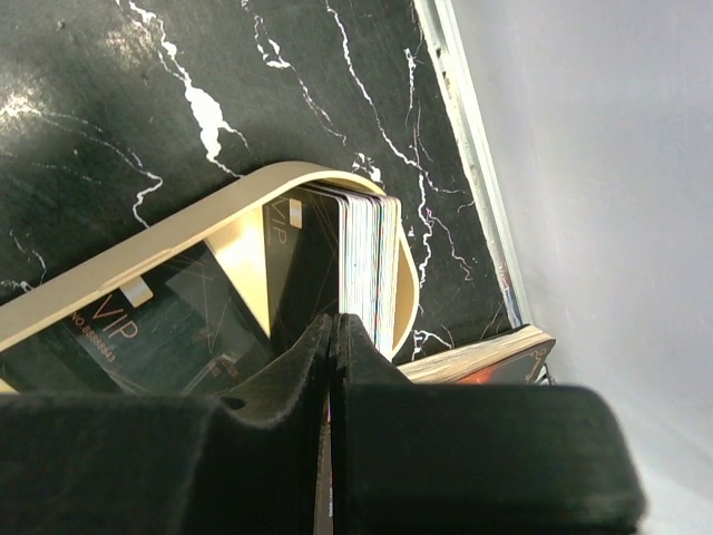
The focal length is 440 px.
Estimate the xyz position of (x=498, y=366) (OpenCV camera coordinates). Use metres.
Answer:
(0.094, 0.063, 0.292)

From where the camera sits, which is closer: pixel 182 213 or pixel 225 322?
pixel 182 213

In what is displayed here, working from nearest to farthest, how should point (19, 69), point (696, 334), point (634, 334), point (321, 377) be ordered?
point (321, 377) → point (19, 69) → point (696, 334) → point (634, 334)

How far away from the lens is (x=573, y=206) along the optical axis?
0.271 metres

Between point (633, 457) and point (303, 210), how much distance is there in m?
0.429

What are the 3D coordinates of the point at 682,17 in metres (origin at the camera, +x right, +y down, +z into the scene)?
(0.121, -0.095, 0.162)

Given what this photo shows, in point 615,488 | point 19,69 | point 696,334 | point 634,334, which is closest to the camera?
point 615,488

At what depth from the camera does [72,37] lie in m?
0.146

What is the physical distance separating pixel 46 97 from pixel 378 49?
0.134m

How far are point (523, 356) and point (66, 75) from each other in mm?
296

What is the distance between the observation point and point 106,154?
6.36 inches

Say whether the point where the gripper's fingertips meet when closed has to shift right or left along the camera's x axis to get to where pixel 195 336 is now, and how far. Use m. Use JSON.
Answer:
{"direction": "left", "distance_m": 0.065}

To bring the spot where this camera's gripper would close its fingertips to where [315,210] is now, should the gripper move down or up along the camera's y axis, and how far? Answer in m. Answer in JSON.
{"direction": "up", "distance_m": 0.040}

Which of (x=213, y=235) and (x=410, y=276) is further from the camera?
(x=410, y=276)

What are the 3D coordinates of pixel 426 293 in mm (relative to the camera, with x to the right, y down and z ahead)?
(42, 13, 269)

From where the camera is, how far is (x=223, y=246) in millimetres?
195

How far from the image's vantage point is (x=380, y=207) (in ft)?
0.537

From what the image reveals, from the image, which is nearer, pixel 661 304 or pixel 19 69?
pixel 19 69

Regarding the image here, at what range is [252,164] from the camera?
0.190 metres

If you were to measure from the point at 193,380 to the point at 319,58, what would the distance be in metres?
0.154

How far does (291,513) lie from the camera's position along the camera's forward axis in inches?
2.43

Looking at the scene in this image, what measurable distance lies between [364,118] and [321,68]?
31 mm

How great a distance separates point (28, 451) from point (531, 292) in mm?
389

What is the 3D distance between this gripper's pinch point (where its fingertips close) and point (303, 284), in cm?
4.2

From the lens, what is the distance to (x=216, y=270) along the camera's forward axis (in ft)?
0.640

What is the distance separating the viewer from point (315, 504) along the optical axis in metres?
0.072

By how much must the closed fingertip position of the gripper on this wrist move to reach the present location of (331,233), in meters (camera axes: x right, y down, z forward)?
(-0.001, -0.031, 0.013)
